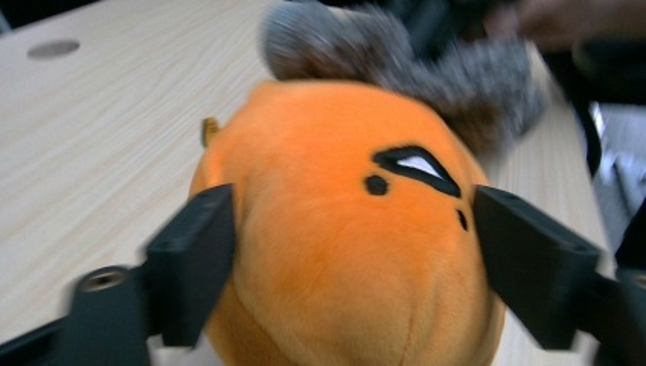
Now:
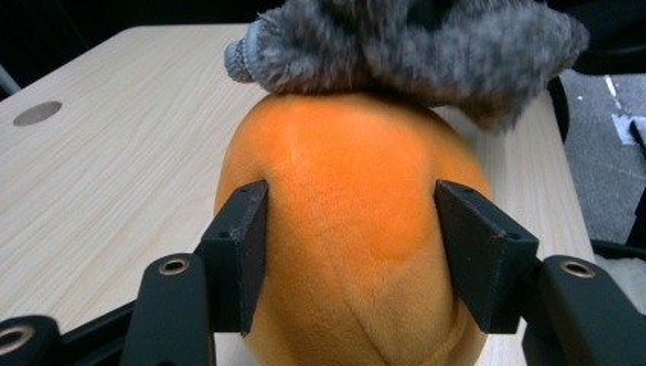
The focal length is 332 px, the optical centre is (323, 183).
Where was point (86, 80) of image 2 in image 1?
[107, 24]
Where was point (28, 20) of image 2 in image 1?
out of view
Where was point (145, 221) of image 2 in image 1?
[169, 164]
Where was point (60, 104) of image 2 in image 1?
[78, 43]
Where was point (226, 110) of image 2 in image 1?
[255, 74]
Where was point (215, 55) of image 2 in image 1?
[244, 22]
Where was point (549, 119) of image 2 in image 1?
[572, 128]
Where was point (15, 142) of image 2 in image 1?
[29, 71]
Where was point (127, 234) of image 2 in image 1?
[150, 173]
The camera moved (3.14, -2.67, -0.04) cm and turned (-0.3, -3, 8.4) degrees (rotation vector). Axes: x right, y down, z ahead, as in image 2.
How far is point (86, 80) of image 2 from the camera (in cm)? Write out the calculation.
In image 1: (107, 24)
Lens distortion: small
Corrected for the turn = (107, 24) rotated by (0.3, 3, -8.4) degrees = (110, 58)
Shift in x = 110 - 86 = 24 px
Pixels from centre = 110 - 323 = -213 px
Depth = (focal length × move right - pixels from centre × move ahead) / shift = (332 × 3.14 - (-213) × (-0.04)) / 24 = (1042.48 - 8.52) / 24 = 1033.96 / 24 = 43.1 cm
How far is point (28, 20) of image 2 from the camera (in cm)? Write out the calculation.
In image 1: out of view, so can't triangulate
Estimated depth ≈ 170.5 cm
